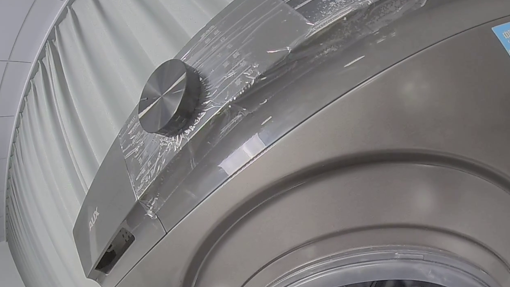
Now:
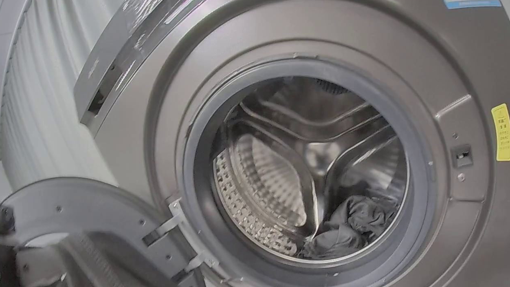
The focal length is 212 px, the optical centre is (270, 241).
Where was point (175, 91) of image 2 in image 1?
[216, 277]
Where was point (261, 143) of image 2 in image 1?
hidden
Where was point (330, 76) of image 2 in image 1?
[434, 277]
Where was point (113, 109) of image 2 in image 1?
[131, 276]
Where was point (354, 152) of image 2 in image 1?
hidden
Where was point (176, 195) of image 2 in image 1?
out of view
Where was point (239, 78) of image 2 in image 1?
[315, 280]
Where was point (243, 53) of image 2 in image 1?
[316, 244]
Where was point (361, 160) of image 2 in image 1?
hidden
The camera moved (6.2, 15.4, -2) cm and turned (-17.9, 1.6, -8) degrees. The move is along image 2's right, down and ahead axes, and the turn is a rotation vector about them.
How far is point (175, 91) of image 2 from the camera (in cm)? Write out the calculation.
Same point in image 1: (216, 277)
Lens distortion: too large to triangulate
Depth by eye ~ 21.9 cm
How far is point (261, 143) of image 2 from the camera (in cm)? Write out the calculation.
Same point in image 1: hidden, so can't triangulate
Depth by eye ~ 52.1 cm
